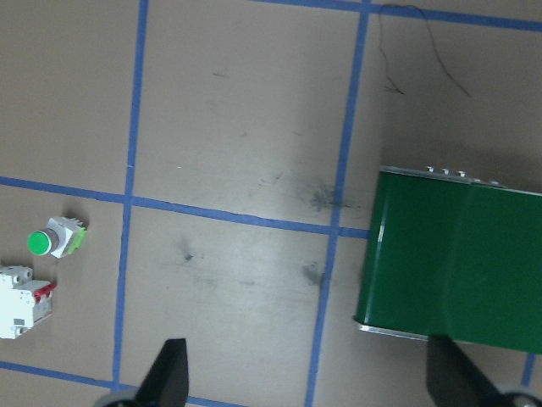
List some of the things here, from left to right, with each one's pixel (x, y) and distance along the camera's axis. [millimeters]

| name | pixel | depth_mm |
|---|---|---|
| white plastic block | [25, 302] | 450 |
| green rectangular board | [461, 259] | 369 |

